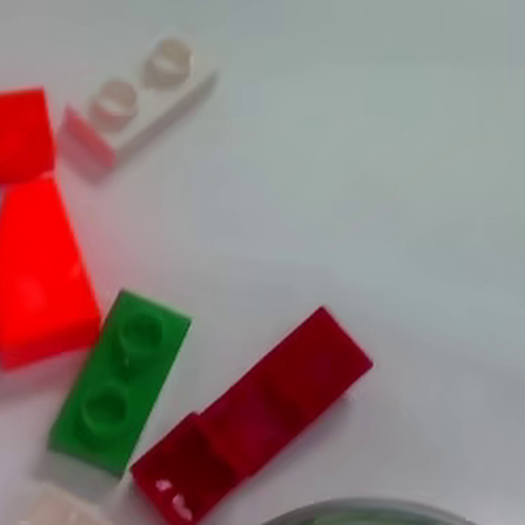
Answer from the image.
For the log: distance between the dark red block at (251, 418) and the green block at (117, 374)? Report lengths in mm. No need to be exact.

27

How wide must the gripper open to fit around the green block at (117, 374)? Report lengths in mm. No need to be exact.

15

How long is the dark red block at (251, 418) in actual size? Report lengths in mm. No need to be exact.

48

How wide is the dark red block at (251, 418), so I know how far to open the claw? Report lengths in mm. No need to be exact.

15

